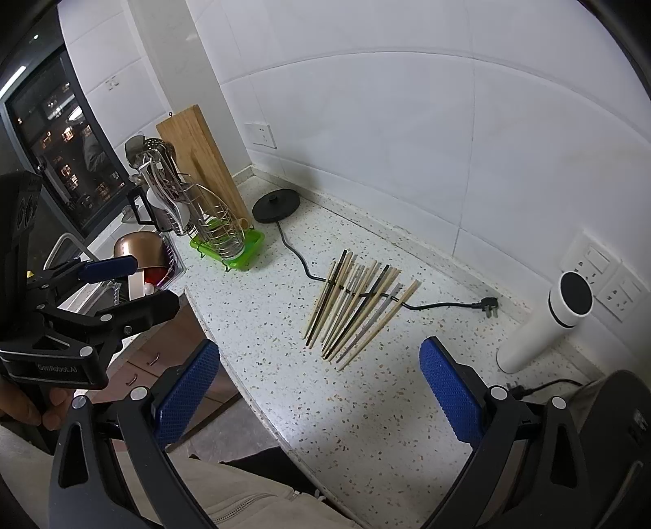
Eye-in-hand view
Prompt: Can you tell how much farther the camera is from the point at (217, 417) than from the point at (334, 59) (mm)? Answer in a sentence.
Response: Compared with the point at (334, 59), the point at (217, 417) is farther from the lens by 801 mm.

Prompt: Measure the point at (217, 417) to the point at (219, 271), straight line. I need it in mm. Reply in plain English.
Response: Straight-line distance, the point at (217, 417) to the point at (219, 271): 970 mm.

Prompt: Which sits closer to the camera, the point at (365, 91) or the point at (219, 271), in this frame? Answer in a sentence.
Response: Checking the point at (365, 91) against the point at (219, 271), the one with less depth is the point at (365, 91).

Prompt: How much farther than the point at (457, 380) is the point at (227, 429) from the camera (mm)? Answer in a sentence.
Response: The point at (227, 429) is farther from the camera than the point at (457, 380) by 998 mm.

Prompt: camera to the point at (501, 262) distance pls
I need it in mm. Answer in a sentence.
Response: Measured from the camera, the point at (501, 262) is 362 mm away.

